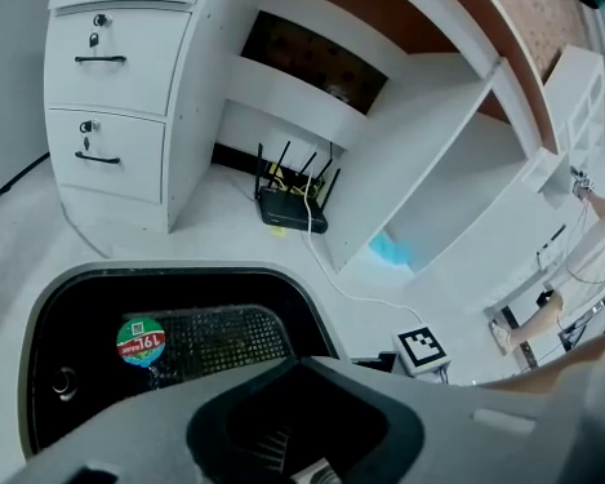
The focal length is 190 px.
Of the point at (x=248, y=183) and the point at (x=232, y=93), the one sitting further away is the point at (x=248, y=183).
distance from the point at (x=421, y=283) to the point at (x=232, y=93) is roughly 110.3 centimeters
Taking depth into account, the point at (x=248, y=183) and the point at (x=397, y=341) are 76.6 centimeters apart.
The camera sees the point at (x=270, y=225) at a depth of 64.6 centimeters.
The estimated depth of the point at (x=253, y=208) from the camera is 67.5 centimeters.
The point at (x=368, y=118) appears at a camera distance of 67.8 centimeters.
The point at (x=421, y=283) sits 84.2 centimeters from the camera.
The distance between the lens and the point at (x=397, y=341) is 21.5 centimeters.
